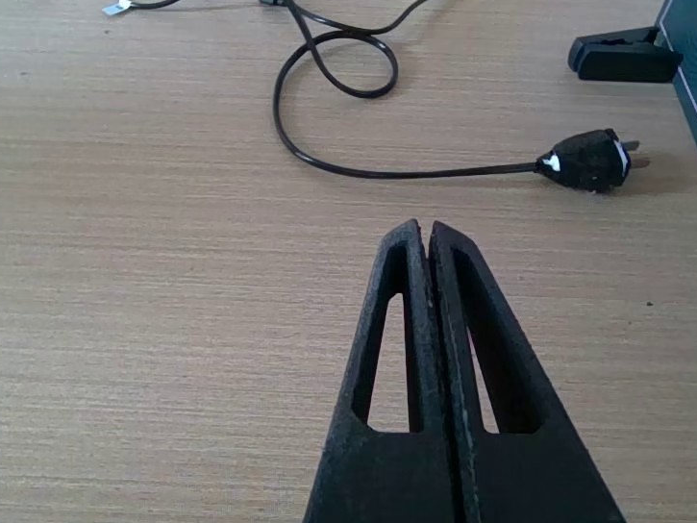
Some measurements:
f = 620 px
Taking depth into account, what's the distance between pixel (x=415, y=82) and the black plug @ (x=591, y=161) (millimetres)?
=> About 126 mm.
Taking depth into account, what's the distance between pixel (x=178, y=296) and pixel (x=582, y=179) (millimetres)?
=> About 226 mm.
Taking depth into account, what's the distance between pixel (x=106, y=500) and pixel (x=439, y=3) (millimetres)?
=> About 389 mm.
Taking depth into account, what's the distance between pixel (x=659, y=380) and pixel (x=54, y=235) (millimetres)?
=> About 307 mm.
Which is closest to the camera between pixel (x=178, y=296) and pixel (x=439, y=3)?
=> Pixel (x=178, y=296).
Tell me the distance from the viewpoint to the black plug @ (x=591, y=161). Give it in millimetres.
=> About 340 mm.
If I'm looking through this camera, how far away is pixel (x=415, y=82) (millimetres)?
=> About 402 mm.
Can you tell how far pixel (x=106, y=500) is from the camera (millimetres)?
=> About 247 mm.
